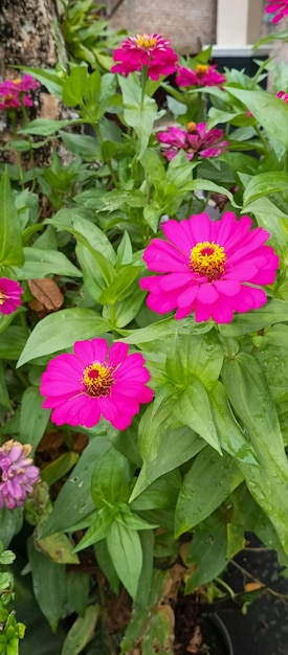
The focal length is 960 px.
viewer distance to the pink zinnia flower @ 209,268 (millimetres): 480
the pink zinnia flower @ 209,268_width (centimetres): 6.9
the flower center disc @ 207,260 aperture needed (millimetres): 19
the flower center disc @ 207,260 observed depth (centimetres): 48.4
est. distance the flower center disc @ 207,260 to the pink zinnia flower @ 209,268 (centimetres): 0.6
